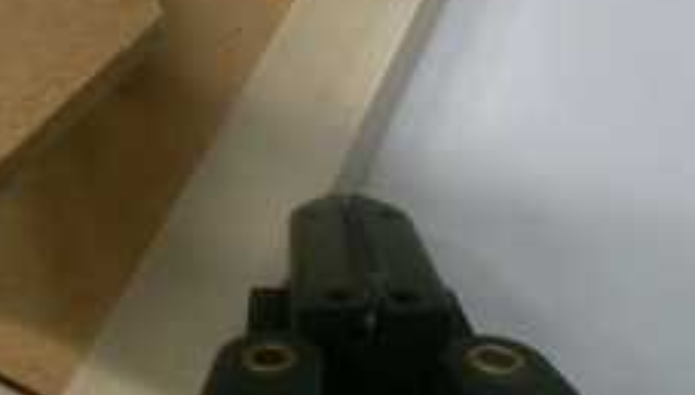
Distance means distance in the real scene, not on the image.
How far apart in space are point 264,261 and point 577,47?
3.19 inches

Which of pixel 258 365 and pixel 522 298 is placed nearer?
pixel 258 365

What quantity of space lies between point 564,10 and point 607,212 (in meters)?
0.05

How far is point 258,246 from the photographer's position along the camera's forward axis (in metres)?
0.11

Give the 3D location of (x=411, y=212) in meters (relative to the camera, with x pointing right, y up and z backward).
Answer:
(0.012, -0.003, -0.127)

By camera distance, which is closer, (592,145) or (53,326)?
(53,326)

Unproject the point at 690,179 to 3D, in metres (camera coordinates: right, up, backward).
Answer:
(0.062, 0.003, -0.128)

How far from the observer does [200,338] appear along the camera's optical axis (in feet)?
0.34

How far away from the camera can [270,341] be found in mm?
74

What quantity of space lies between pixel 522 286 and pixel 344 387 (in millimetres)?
51

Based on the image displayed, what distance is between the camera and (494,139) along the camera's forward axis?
0.440 ft

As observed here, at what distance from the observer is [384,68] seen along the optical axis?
0.434 feet

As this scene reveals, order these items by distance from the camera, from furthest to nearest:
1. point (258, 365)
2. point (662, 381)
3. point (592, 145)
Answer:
point (592, 145), point (662, 381), point (258, 365)

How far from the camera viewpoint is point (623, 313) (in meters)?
0.12

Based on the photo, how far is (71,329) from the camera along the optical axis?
0.11m

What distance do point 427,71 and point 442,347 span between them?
0.07 m

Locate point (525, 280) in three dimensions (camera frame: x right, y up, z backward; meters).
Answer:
(0.031, -0.015, -0.119)

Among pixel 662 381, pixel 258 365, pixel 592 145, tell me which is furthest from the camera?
pixel 592 145

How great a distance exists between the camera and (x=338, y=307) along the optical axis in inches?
3.03

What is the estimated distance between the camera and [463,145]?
0.13m

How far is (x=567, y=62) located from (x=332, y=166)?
5.7 cm

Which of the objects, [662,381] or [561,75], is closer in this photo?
[662,381]

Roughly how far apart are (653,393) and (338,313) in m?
0.06
